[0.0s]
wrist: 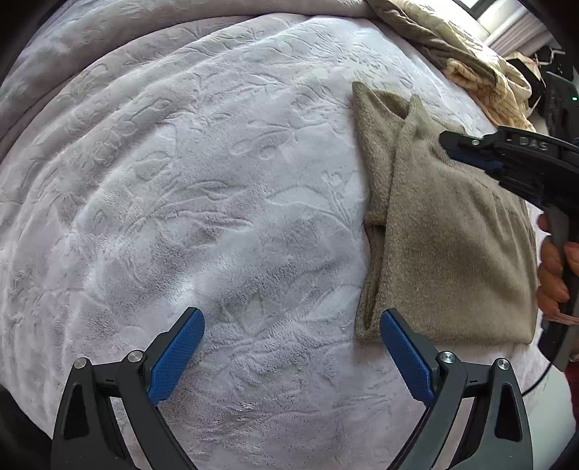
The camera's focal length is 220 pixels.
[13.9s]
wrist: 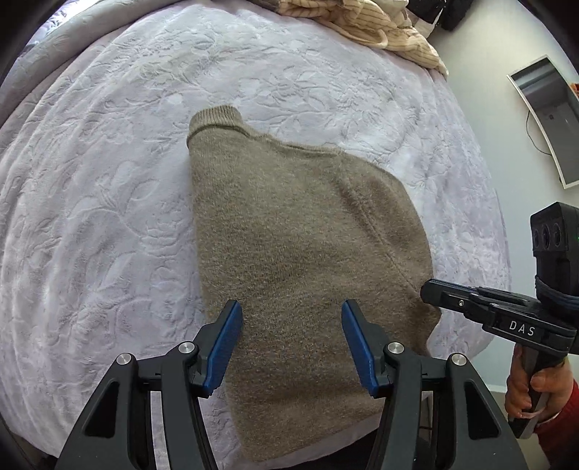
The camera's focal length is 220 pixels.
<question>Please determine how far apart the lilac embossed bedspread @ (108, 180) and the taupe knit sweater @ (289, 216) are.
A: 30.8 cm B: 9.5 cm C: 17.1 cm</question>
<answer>C</answer>
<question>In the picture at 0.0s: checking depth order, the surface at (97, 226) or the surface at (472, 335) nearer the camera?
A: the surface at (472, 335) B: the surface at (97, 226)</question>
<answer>B</answer>
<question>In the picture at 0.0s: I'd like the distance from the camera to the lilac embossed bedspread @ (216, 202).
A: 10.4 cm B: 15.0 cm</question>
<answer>B</answer>
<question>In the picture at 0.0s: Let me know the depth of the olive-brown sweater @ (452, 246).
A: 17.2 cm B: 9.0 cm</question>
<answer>A</answer>
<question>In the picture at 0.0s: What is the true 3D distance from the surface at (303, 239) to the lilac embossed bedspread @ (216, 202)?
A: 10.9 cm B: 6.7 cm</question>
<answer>B</answer>
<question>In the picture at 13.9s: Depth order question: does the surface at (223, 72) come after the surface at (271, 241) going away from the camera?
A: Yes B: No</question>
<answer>A</answer>
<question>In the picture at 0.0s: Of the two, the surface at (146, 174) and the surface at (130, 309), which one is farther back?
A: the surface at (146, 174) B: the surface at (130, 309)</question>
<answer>A</answer>
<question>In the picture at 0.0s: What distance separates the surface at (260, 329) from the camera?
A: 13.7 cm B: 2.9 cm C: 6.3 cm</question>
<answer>A</answer>
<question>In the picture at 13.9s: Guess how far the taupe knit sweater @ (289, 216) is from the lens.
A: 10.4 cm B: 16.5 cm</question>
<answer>B</answer>
